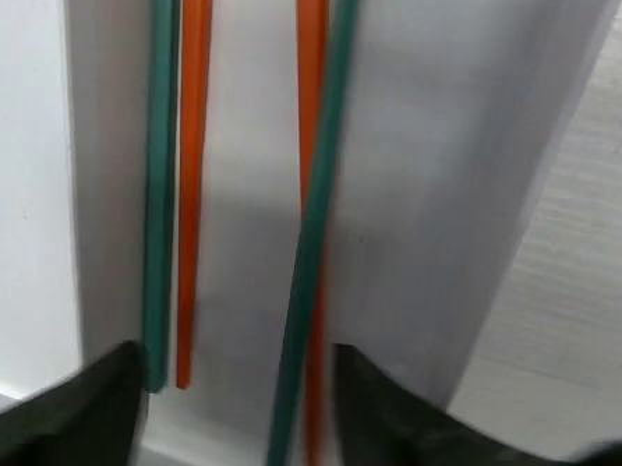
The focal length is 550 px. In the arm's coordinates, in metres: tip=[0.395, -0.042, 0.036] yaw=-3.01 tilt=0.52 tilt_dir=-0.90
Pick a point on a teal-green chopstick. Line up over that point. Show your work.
Teal-green chopstick: pixel (310, 251)
Where the gripper would land: (262, 314)
Offset right in the image ~ 0.015 m
Offset up in the image ~ 0.023 m
Image right, in the arm's axes = (cos(yaw), sin(yaw)) = (cos(-3.01), sin(-3.01)) = (-0.991, -0.131)
Image up, in the arm's axes = (-sin(yaw), cos(yaw)) = (0.131, -0.991)
Move = offset right * image right + offset up * image up = 0.015 * (-0.991, -0.131) + 0.023 * (0.131, -0.991) = (-0.012, -0.025) m
New position = tip + move = (0.395, -0.042) + (-0.012, -0.025) = (0.383, -0.067) m
Length of the move = sqrt((-0.012)**2 + (-0.025)**2) = 0.028 m
Lined up to begin with (within 0.02 m)? 0.028 >= 0.02, so no
